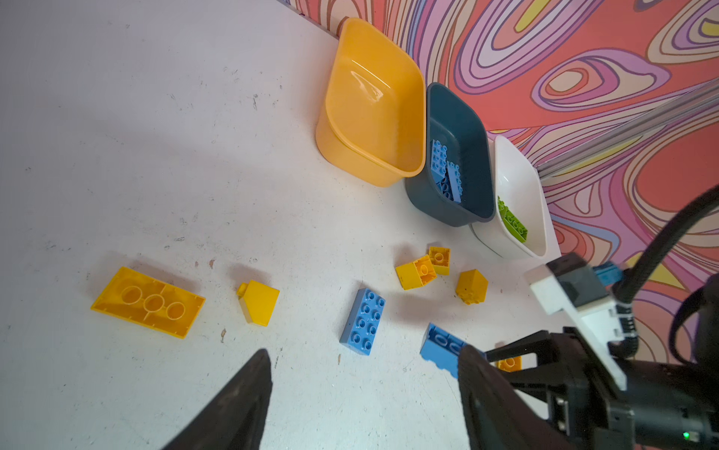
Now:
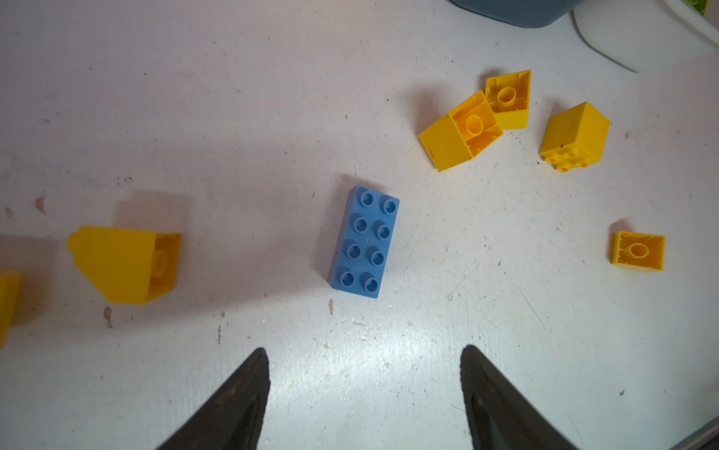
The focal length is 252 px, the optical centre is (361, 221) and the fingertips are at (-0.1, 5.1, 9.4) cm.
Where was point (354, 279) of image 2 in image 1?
[360, 340]
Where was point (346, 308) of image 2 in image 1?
[347, 362]
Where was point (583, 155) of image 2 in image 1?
[475, 296]
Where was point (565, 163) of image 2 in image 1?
[468, 299]
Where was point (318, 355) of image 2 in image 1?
[327, 391]
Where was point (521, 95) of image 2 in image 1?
[446, 259]
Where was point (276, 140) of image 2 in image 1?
[327, 255]
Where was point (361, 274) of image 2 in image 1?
[363, 338]
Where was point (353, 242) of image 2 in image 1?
[362, 318]
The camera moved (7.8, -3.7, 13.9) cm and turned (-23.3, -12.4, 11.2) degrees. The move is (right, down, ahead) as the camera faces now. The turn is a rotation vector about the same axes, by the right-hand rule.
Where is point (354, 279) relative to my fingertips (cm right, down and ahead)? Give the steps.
In image 1: (360, 340)
Lens distortion: small
Without the rotation = (360, 340) rotated by (23.3, 12.4, -11.2) degrees = (425, 225)
Shift in x = 425 - 354 = 71 px
Pixels from centre = 425 - 361 = 64 px
Depth = (focal length * move right - pixels from centre * move ahead) / shift = (252 * 7.8 - 64 * 13.9) / 71 = (1965.6 - 889.6) / 71 = 1076 / 71 = 15.2 cm
Right of the camera ≈ -0.4 cm
Down from the camera ≈ 3.3 cm
Offset = (right, down, depth) - fingertips = (-0.4, 3.3, 15.2) - (-0.1, 5.1, 9.4) = (-0.3, -1.8, 5.8) cm
Between the fingers? no
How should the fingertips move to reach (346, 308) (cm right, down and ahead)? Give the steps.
In image 1: (347, 362)
Lens distortion: small
Without the rotation = (347, 362) rotated by (23.3, 12.4, -11.2) degrees = (416, 244)
Shift in x = 416 - 346 = 70 px
Pixels from centre = 416 - 361 = 55 px
Depth = (focal length * move right - pixels from centre * move ahead) / shift = (252 * 7.8 - 55 * 13.9) / 70 = (1965.6 - 764.5) / 70 = 1201.1 / 70 = 17.2 cm
Right of the camera ≈ -1.0 cm
Down from the camera ≈ 5.6 cm
Offset = (right, down, depth) - fingertips = (-1.0, 5.6, 17.2) - (-0.1, 5.1, 9.4) = (-0.9, 0.5, 7.8) cm
Between the fingers? no
